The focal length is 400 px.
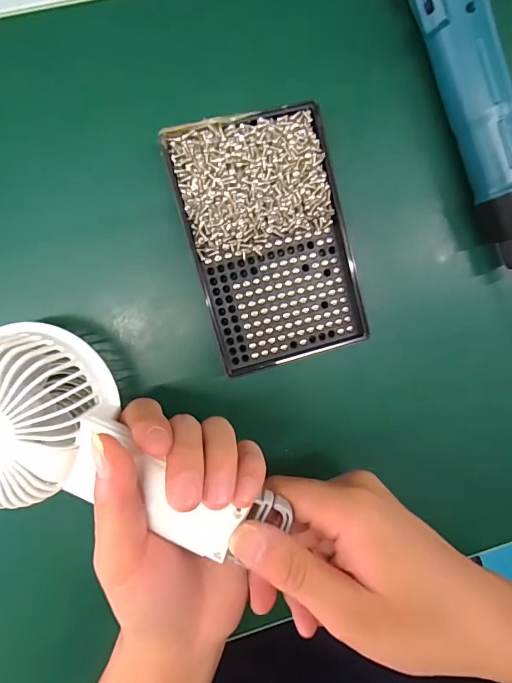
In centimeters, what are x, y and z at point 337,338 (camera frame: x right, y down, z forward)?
(5.0, -0.2, 24.1)

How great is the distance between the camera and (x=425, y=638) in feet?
0.56

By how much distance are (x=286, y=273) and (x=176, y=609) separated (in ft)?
0.59

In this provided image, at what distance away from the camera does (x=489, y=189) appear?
23.4 cm

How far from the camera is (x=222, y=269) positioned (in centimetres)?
22.9

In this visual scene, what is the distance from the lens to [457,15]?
210mm

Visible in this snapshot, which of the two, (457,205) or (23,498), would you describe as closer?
(23,498)

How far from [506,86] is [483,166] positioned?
40mm

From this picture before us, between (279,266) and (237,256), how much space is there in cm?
2.5

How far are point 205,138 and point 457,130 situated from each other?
0.15m

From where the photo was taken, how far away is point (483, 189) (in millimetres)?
237

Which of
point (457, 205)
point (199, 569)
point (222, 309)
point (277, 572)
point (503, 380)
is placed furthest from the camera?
point (503, 380)

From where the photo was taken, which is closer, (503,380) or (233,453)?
(233,453)

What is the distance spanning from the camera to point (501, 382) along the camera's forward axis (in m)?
0.28

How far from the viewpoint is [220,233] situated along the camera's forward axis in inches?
8.79

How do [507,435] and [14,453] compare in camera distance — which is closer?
[14,453]

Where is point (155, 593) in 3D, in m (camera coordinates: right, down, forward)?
(-0.045, 0.114, 0.178)

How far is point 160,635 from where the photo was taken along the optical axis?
187mm

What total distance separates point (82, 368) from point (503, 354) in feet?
0.90

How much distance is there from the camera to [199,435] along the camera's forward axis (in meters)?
0.19

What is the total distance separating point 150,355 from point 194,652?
15.9cm

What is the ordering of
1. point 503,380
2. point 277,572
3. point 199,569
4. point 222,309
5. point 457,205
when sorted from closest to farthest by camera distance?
point 277,572, point 199,569, point 222,309, point 457,205, point 503,380

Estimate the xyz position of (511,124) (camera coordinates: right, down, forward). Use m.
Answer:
(0.141, -0.120, 0.219)
